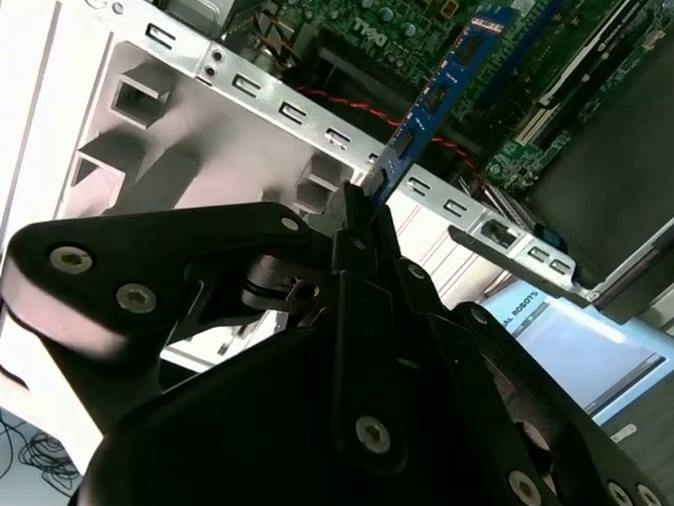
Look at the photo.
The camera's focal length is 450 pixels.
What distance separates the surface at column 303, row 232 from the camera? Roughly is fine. Depth: 12 cm.
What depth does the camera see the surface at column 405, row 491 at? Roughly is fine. That's 7 cm.
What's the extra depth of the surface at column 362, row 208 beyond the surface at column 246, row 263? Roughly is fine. About 5 cm.
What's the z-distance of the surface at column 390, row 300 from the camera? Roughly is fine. The camera is 10 cm from the surface at column 390, row 300.
